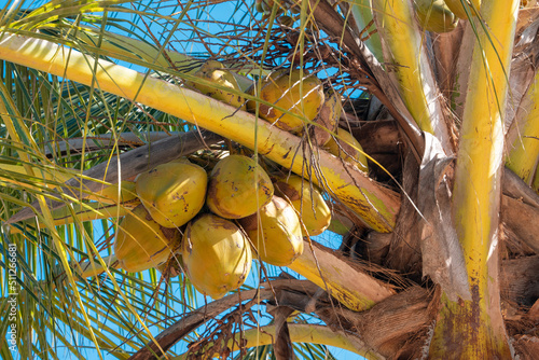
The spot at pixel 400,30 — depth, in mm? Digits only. 2558
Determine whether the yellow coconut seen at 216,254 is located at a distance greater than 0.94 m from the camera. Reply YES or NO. YES
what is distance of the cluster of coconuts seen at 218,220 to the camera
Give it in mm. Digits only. 2273
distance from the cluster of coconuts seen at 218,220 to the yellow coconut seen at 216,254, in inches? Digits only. 4.4
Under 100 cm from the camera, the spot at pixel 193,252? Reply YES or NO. NO
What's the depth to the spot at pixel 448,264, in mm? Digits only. 2395
